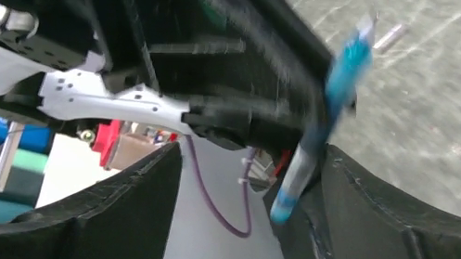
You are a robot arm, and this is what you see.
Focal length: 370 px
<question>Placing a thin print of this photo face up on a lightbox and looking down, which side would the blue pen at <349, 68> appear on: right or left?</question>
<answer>right</answer>
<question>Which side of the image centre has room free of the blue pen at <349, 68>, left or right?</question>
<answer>left</answer>
